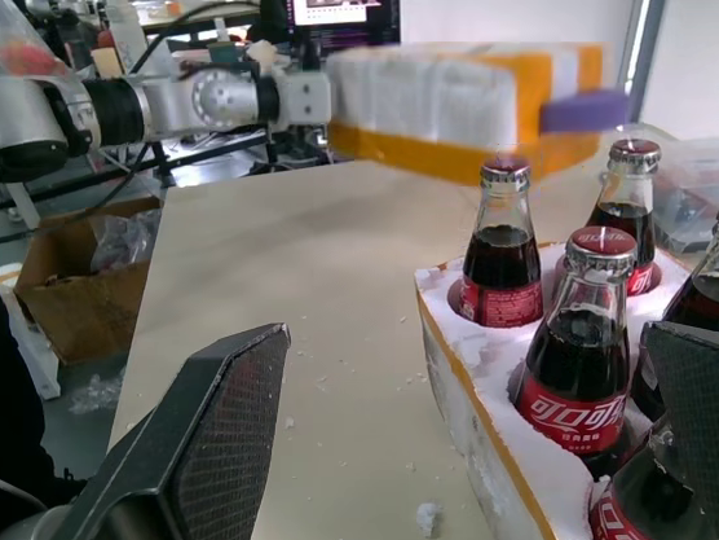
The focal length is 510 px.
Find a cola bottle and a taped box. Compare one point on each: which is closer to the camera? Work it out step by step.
Cola bottle: pixel (501, 297), depth ≈ 30.3 cm
Taped box: pixel (534, 488), depth ≈ 21.6 cm
Comparison: 21.6 < 30.3
Closer: taped box
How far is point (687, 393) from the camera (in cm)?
8.7
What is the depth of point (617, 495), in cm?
19.2
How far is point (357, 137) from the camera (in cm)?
47.4
